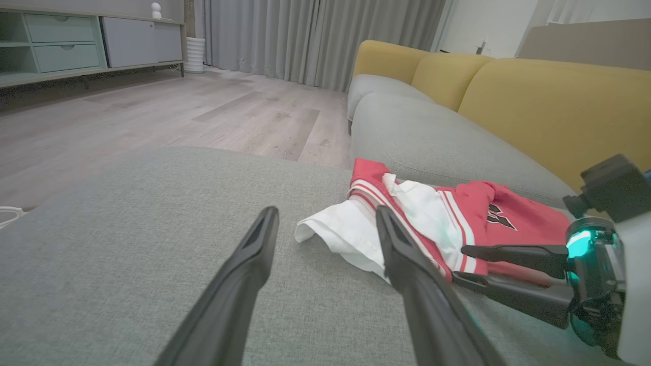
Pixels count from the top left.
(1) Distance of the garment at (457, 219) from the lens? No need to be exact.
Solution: 29 cm
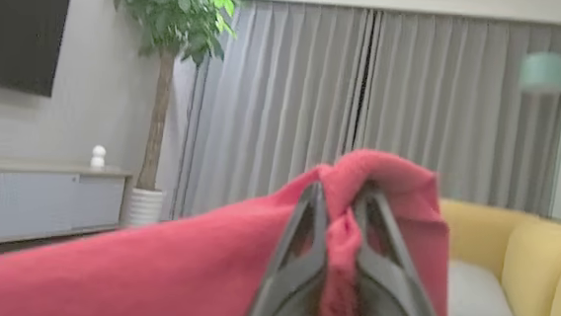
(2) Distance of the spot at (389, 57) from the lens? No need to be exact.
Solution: 368 cm
